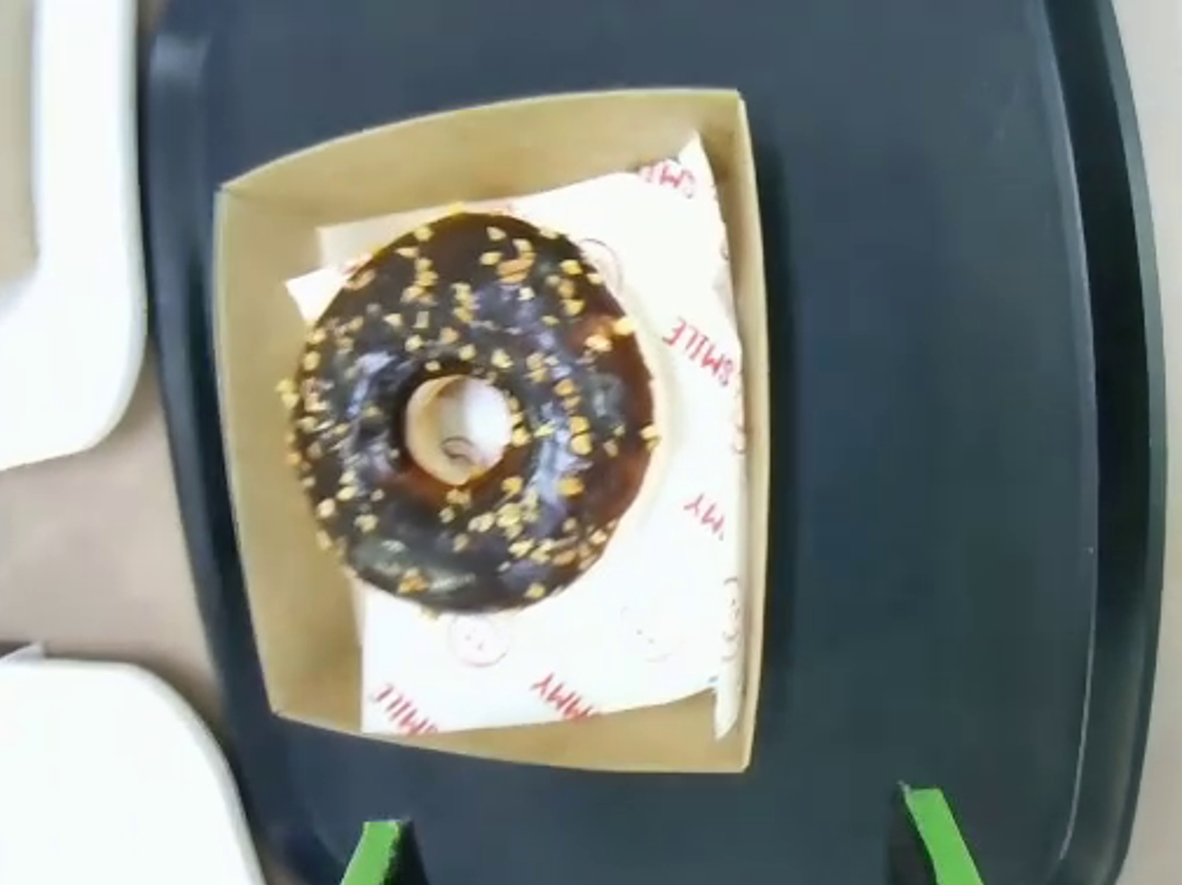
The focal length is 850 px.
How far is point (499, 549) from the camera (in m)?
0.184
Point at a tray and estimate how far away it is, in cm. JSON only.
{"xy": [970, 431], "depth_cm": 18.1}
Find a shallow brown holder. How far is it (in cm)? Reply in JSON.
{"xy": [511, 148], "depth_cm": 17.8}
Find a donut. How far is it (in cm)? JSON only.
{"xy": [490, 300], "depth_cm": 17.2}
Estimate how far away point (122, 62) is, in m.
0.202
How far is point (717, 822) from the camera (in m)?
0.225
